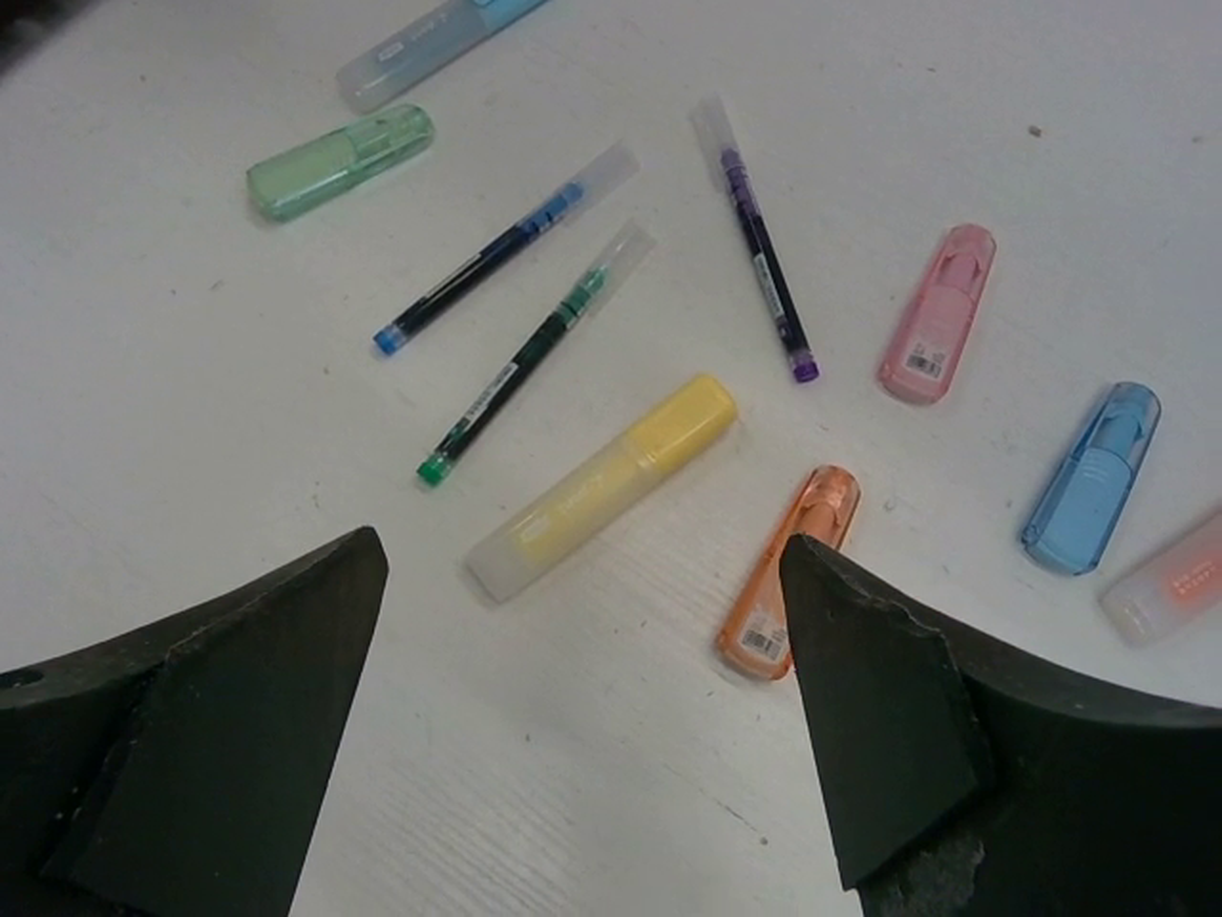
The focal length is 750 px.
the translucent pink marker near (919,367) real width	2.5 centimetres
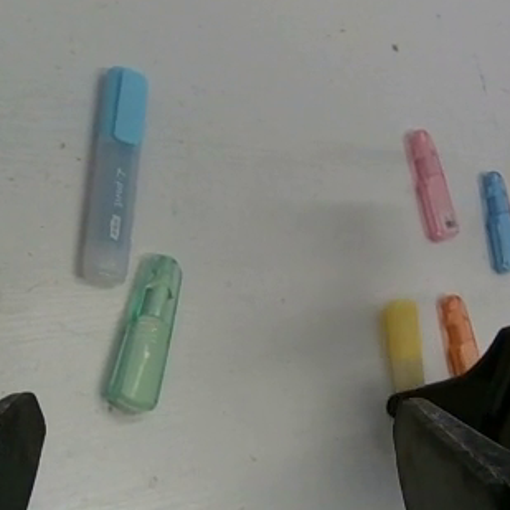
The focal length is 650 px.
the blue-capped marker near (124,99) real width	2.2 centimetres
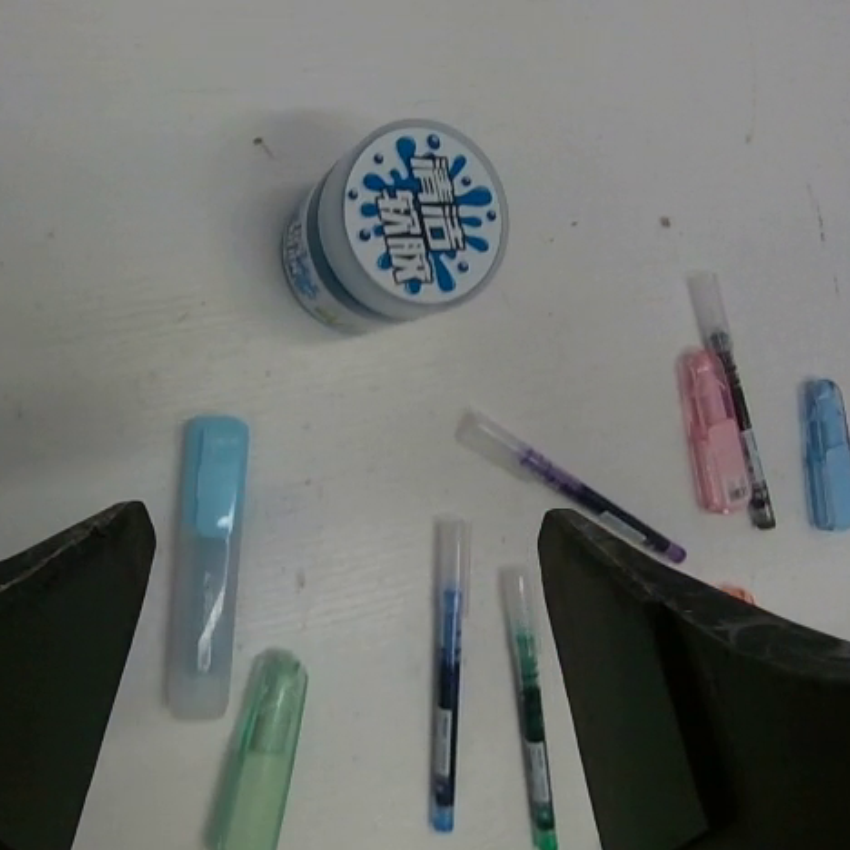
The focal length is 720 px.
the pink marker near (711,418) real width	2.6 centimetres
